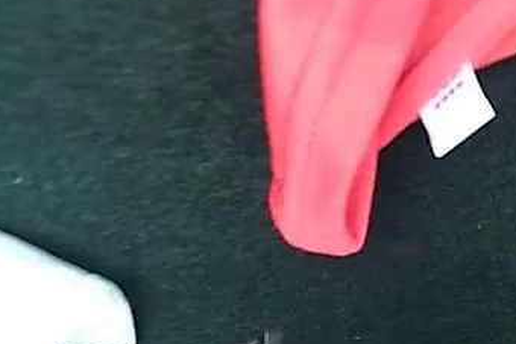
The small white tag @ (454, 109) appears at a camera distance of 6.5 in.
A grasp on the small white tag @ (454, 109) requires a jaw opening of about 0.6 in.
